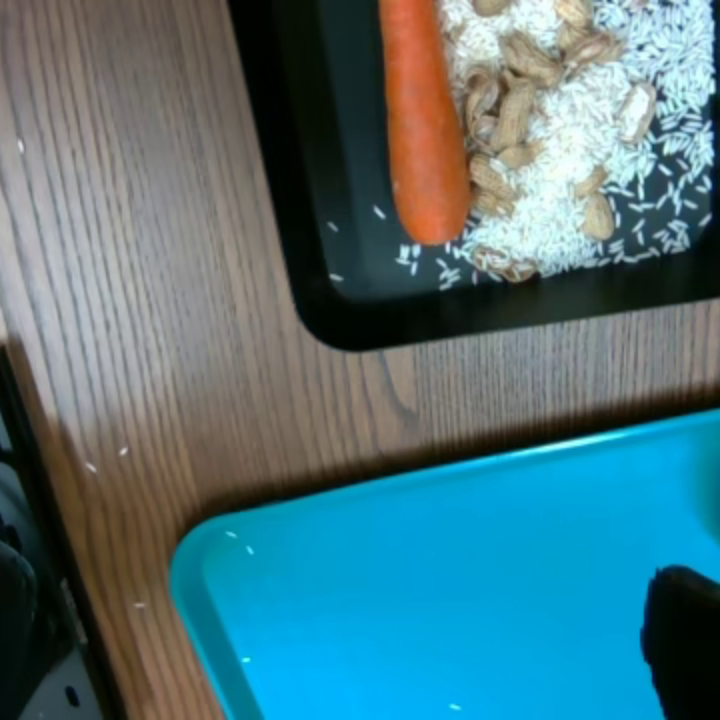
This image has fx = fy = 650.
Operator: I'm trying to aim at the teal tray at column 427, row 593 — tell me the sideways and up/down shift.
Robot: right by 4.9 centimetres, down by 19.6 centimetres
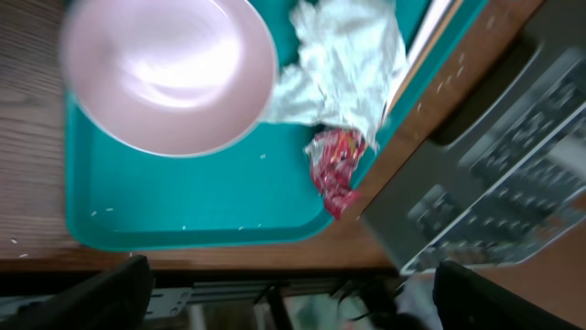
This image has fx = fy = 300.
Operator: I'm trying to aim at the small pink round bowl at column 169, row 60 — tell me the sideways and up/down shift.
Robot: left by 8.9 centimetres, up by 4.7 centimetres
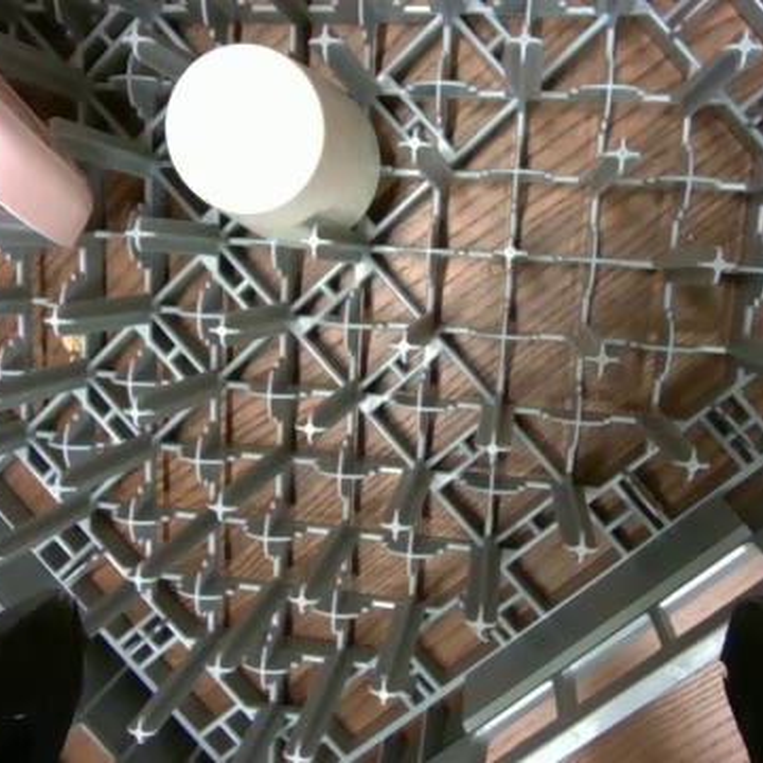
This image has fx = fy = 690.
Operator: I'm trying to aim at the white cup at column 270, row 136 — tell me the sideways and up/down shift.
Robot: left by 4.7 centimetres, up by 4.9 centimetres
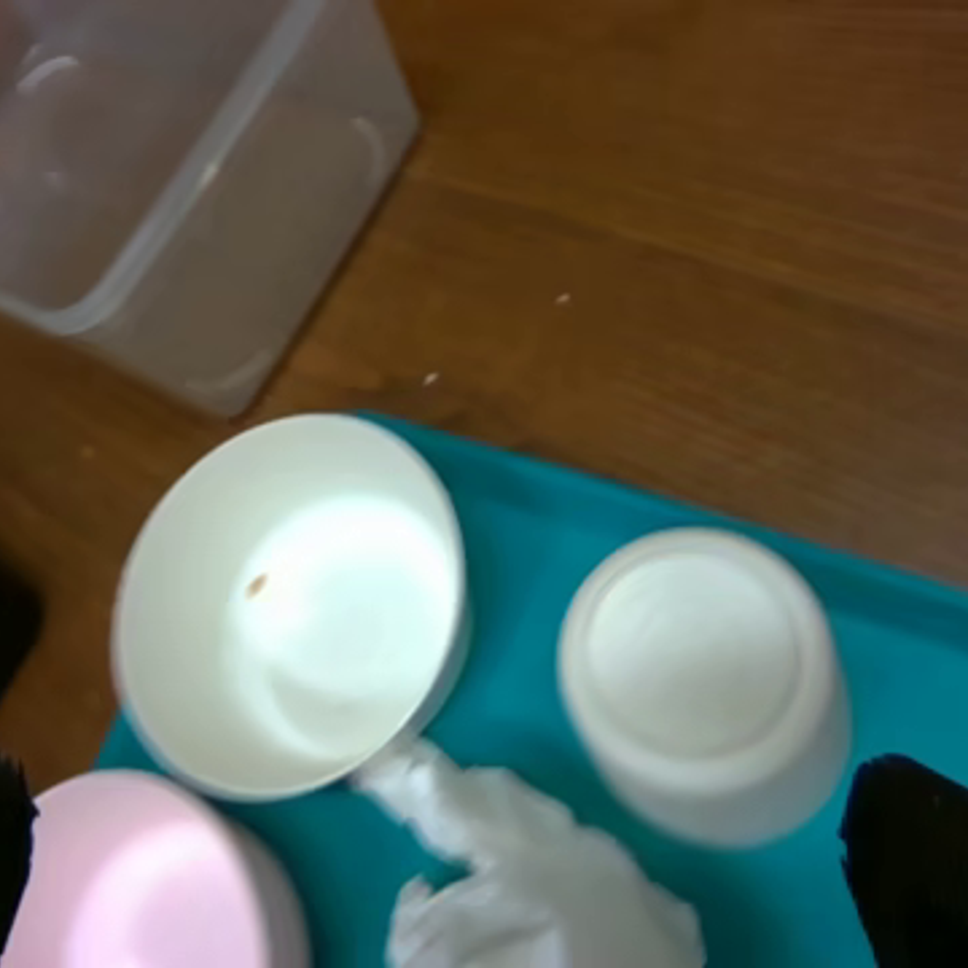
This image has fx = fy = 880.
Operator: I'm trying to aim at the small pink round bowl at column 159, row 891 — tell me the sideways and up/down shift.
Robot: left by 9.4 centimetres, down by 17.6 centimetres
